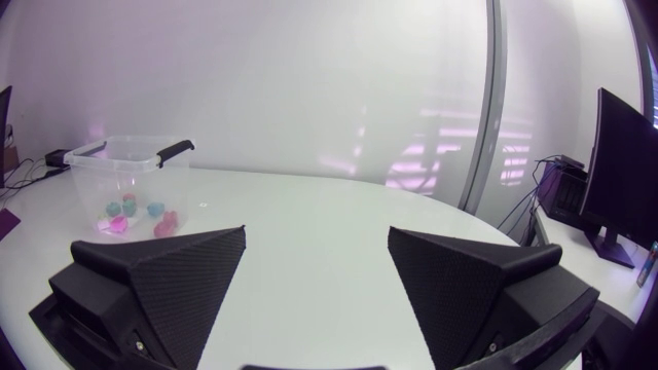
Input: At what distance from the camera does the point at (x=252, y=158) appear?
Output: It's about 78.4 cm away.
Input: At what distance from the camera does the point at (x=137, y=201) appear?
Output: It's about 29.0 cm away.
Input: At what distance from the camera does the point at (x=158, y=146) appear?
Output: It's about 42.1 cm away.
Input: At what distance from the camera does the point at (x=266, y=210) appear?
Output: It's about 54.9 cm away.
